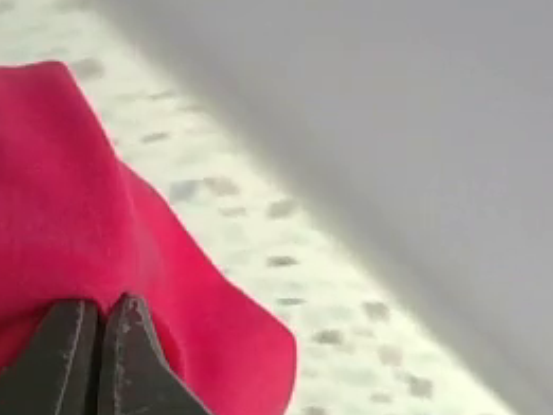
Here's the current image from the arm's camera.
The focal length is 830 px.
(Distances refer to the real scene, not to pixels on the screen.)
Report the point-to-point distance between pixel (20, 13) and pixel (223, 66).
6.8 inches
If you measured straight from pixel (123, 339) to pixel (62, 282) with a ruler, what would you get?
0.9 inches
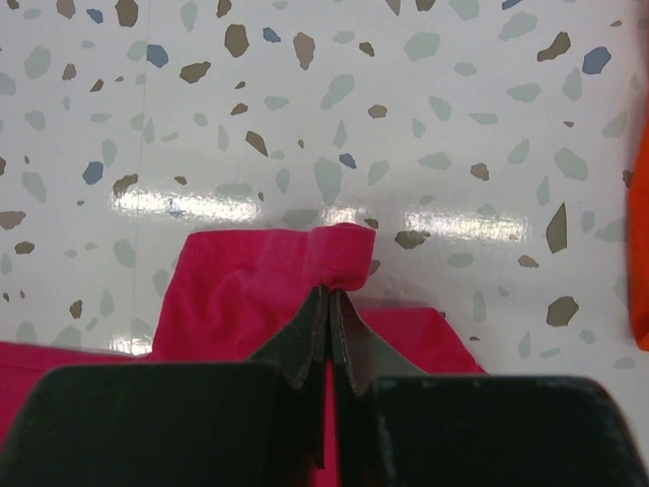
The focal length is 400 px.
Report the point-to-point distance between pixel (178, 242) and pixel (272, 314).
2.9 inches
If you measured straight from pixel (66, 163) to pixel (86, 350) with a ruler, what would you get?
4.7 inches
